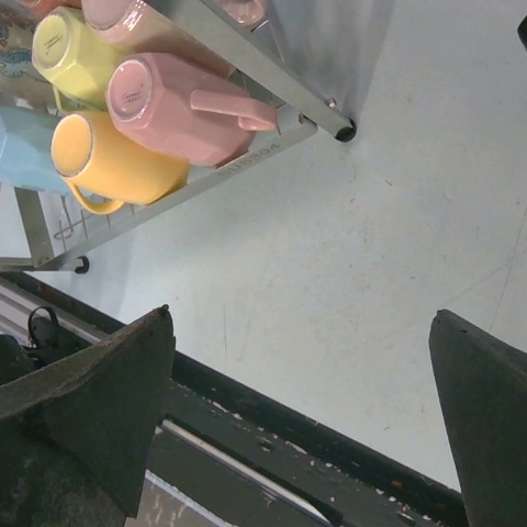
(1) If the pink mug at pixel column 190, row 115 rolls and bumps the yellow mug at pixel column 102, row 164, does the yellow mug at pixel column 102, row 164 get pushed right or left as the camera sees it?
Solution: Left.
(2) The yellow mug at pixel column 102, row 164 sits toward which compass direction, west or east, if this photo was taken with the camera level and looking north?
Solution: West.
